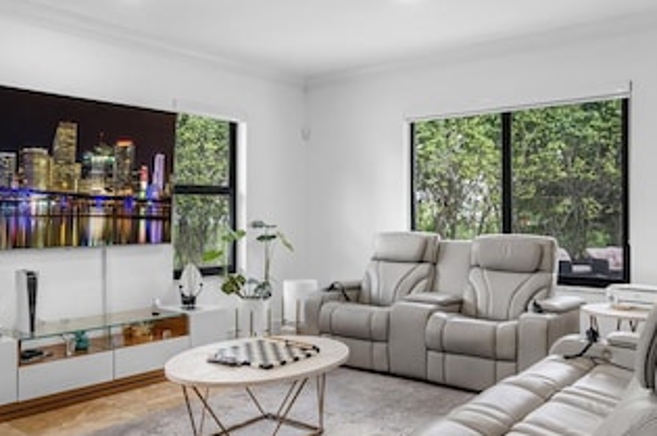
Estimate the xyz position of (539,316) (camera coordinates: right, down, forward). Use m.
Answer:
(1.32, 0.63, 4.32)

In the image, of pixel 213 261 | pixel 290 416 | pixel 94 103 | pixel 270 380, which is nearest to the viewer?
pixel 270 380

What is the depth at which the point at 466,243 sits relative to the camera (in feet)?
17.5

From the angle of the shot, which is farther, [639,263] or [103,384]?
[639,263]

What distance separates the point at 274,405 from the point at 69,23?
2.94m

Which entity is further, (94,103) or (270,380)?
(94,103)

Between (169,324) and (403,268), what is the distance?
1961 mm

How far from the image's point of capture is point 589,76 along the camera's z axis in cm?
505

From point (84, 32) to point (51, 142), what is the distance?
3.00 ft

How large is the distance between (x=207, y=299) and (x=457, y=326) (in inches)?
84.5

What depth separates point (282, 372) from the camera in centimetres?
303

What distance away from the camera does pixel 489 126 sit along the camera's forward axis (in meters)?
5.62

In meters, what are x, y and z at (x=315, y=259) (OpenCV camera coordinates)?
(-0.16, 0.42, 6.56)

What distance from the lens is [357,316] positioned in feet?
16.1

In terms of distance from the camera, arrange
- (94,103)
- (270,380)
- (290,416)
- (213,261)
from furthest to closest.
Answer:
(213,261), (94,103), (290,416), (270,380)

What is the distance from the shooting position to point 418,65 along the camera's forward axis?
585 cm

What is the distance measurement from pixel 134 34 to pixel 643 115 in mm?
3756

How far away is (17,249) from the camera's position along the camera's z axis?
3.95m

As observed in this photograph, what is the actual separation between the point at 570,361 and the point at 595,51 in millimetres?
2656

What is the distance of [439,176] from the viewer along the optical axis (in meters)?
5.92

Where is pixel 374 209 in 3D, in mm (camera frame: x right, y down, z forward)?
(407, -82, 6178)

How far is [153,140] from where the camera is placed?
485 cm

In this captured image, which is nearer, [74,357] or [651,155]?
[74,357]
